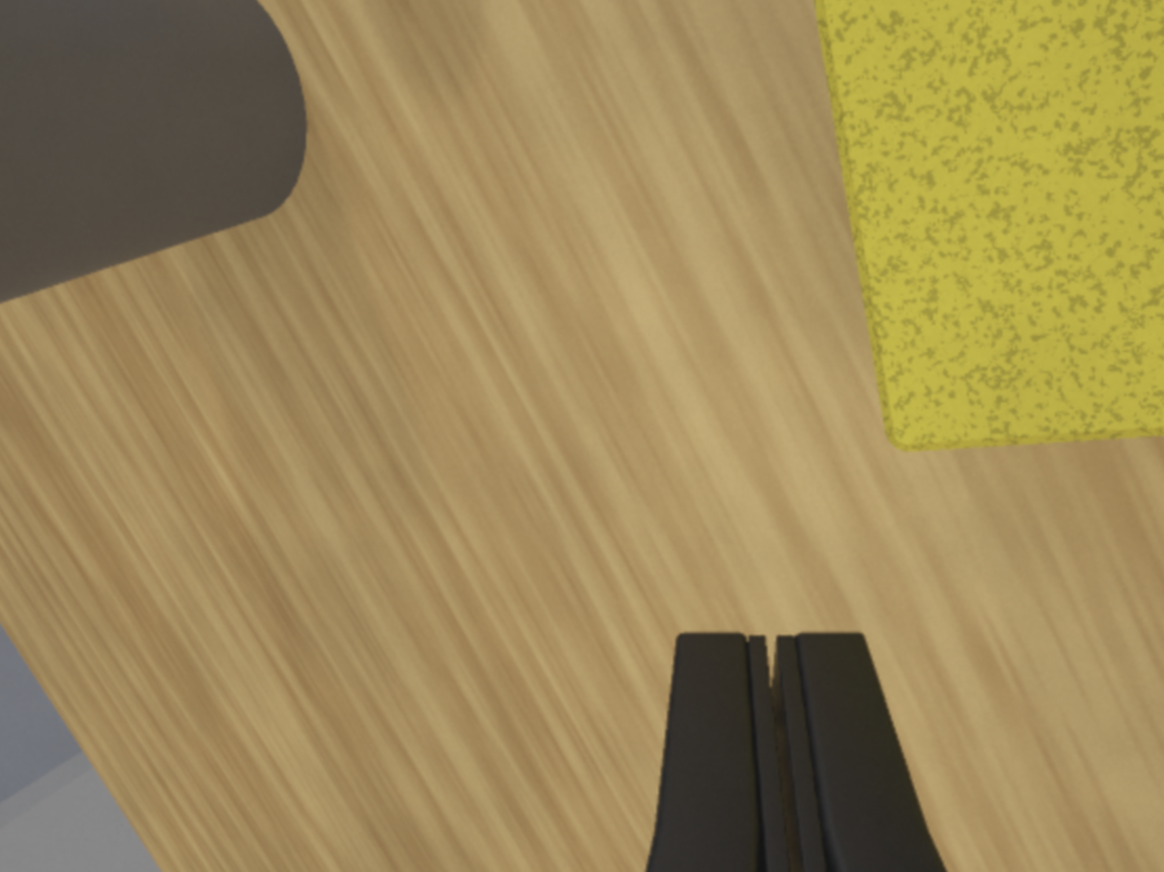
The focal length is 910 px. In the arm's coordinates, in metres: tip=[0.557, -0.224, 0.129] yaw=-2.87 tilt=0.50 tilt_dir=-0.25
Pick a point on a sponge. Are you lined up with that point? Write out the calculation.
Sponge: at (1089, 191)
Going straight down, the gripper lands at: (920, 433)
Gap right in the image ≈ 0.024 m
Gap up in the image ≈ 0.050 m
Image right, in the arm's axes = (cos(yaw), sin(yaw)) = (cos(-2.87), sin(-2.87)) = (-0.963, -0.268)
Image up, in the arm's axes = (-sin(yaw), cos(yaw)) = (0.268, -0.963)
Move = gap right × image right + gap up × image up = 0.024 × (-0.963, -0.268) + 0.050 × (0.268, -0.963) = (-0.010, -0.055) m
New position = tip + move = (0.557, -0.224) + (-0.010, -0.055) = (0.547, -0.279) m
Distance to move = √((-0.010)² + (-0.055)²) = 0.056 m
Lined up (within 0.02 m)? 0.056 ≥ 0.02, so no
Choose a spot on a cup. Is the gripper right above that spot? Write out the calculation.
Cup: at (133, 114)
Going straight down, the gripper lands at: (920, 433)
Gap right in the image ≈ -0.144 m
Gap up in the image ≈ 0.060 m
Image right, in the arm's axes = (cos(yaw), sin(yaw)) = (cos(-2.87), sin(-2.87)) = (-0.963, -0.268)
Image up, in the arm's axes = (-sin(yaw), cos(yaw)) = (0.268, -0.963)
Move = gap right × image right + gap up × image up = -0.144 × (-0.963, -0.268) + 0.060 × (0.268, -0.963) = (0.155, -0.019) m
New position = tip + move = (0.557, -0.224) + (0.155, -0.019) = (0.712, -0.243) m
Distance to move = √(0.155² + (-0.019)²) = 0.156 m
Lined up (within 0.02 m)? 0.156 ≥ 0.02, so no
